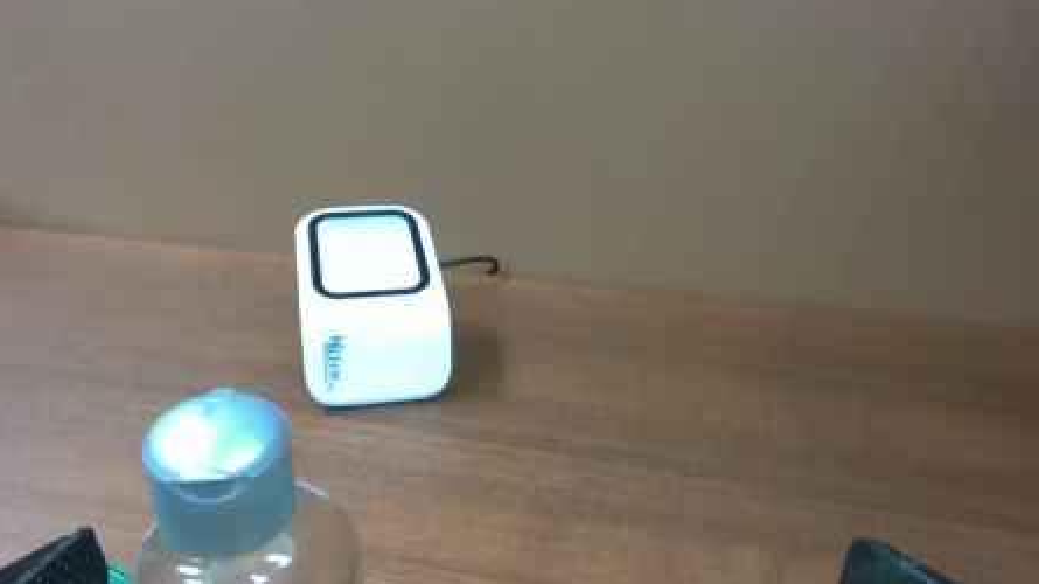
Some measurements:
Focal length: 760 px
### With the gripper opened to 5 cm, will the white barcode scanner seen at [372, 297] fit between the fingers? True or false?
False.

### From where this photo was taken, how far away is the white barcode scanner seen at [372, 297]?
About 46.4 cm.

